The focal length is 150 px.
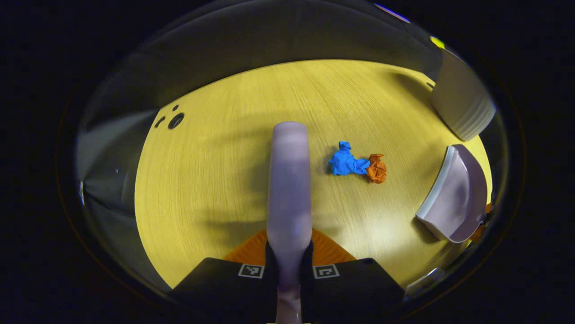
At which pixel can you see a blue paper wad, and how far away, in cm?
[343, 161], 14.6 cm

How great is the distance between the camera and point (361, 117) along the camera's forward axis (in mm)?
197

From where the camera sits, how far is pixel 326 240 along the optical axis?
10.6cm

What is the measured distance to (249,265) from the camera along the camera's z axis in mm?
66

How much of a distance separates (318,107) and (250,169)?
0.152m

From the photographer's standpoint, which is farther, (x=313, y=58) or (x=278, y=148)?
(x=313, y=58)

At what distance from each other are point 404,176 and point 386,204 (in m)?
0.056

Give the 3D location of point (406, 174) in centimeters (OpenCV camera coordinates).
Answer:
(16.9, 1.5, 15.1)

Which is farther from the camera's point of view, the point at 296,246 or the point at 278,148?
the point at 278,148

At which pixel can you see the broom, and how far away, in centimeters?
(289,180), 11.6 centimeters

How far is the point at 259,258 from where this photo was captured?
81mm

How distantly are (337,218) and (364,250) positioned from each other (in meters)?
0.062

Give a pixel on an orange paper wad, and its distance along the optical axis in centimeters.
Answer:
(376, 168), 14.7 centimeters

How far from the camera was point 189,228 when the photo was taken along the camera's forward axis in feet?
0.508

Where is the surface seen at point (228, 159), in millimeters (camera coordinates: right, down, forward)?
(-83, -8, 192)

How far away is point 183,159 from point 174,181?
4.8 cm

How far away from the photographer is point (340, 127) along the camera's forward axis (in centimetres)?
19.3

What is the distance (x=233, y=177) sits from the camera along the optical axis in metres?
0.180

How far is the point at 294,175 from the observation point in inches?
4.65

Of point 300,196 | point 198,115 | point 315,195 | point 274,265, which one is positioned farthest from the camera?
point 198,115

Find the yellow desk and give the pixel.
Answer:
(215,180)
